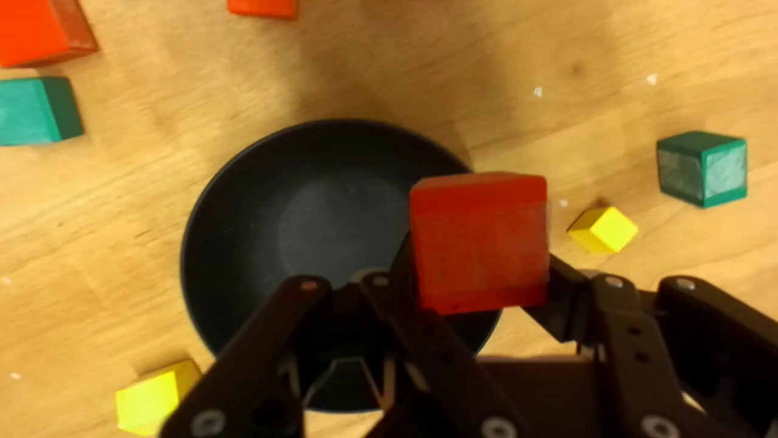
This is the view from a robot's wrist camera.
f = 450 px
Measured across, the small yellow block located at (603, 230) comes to 0.032 m.
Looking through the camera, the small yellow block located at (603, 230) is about 0.287 m away.
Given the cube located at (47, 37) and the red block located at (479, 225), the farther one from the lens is the cube.
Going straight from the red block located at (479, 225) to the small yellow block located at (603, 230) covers 0.197 m.
